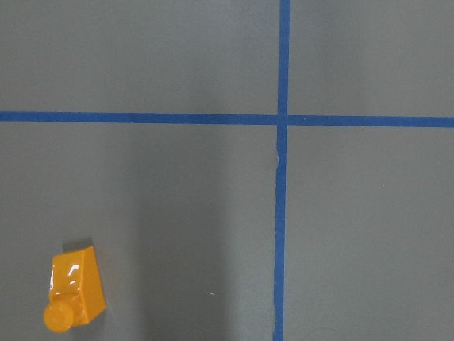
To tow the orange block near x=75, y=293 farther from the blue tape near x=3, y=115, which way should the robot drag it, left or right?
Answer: right
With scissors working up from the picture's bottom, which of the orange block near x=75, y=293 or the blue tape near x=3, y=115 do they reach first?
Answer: the orange block
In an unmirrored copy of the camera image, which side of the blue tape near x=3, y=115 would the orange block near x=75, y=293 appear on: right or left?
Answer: right
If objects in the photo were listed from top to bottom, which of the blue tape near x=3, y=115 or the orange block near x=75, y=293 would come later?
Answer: the orange block
